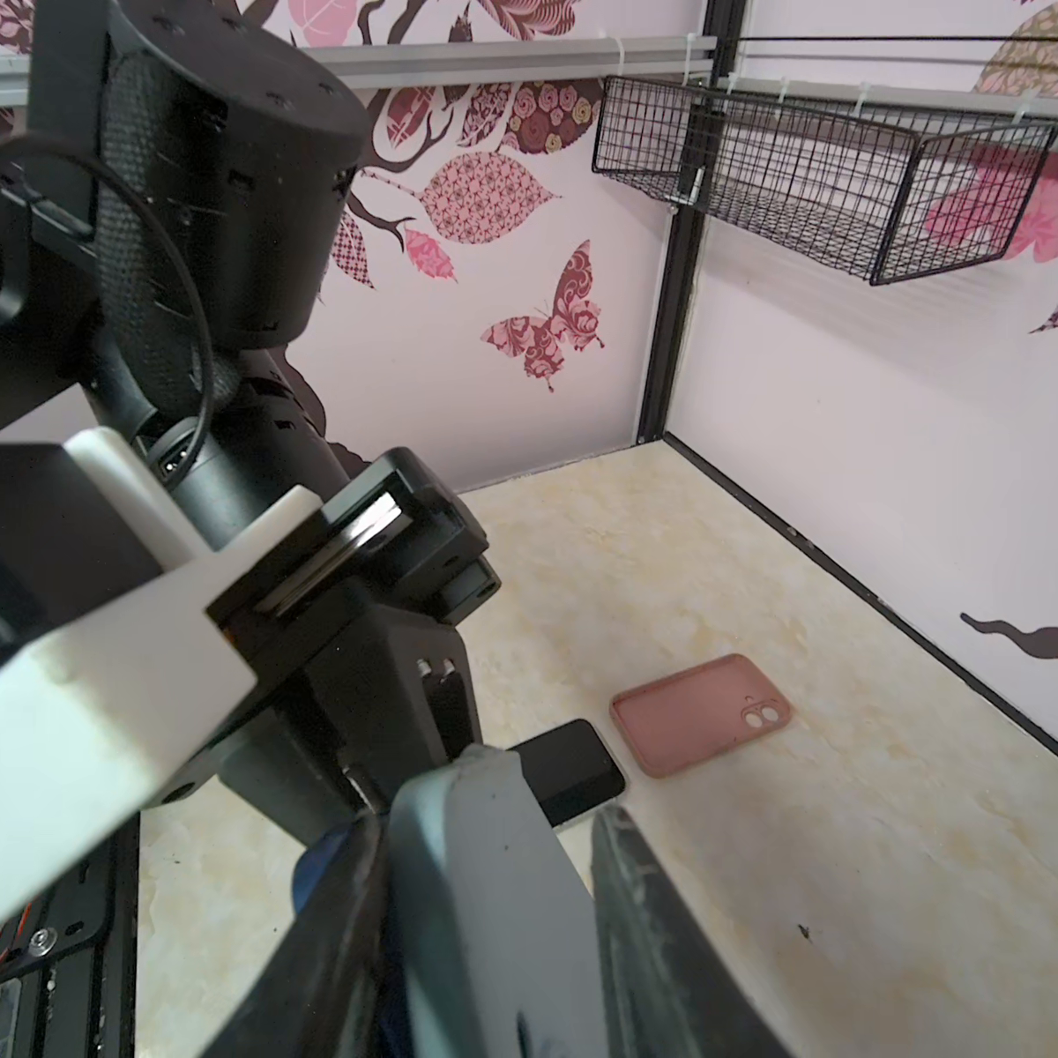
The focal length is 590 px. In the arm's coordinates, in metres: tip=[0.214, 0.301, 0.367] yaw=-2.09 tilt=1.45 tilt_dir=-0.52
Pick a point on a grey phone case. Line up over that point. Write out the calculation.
Grey phone case: pixel (471, 897)
Spot straight below the gripper: (482, 844)
Offset right in the image: about -0.001 m
Offset up in the image: about -0.006 m
Image right, in the arm's axes = (cos(yaw), sin(yaw)) = (cos(-2.09), sin(-2.09)) = (-0.496, -0.868)
Image up, in the arm's axes = (-sin(yaw), cos(yaw)) = (0.868, -0.496)
Move = offset right * image right + offset up * image up = -0.001 * (-0.496, -0.868) + (-0.006) * (0.868, -0.496) = (-0.005, 0.004) m
Goal = tip + move = (0.214, 0.301) + (-0.005, 0.004) = (0.209, 0.305) m
Distance to move = sqrt((-0.005)^2 + 0.004^2) = 0.006 m
Already lined up (within 0.02 m)? 0.006 < 0.02, so yes
